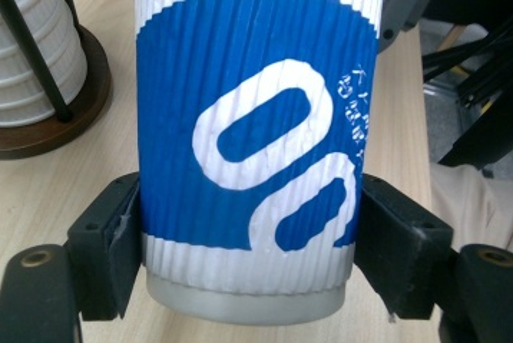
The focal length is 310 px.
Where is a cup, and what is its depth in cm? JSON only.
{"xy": [255, 68], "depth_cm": 5.7}
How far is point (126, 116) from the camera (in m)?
0.194
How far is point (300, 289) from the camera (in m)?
0.065
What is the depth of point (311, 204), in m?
0.063
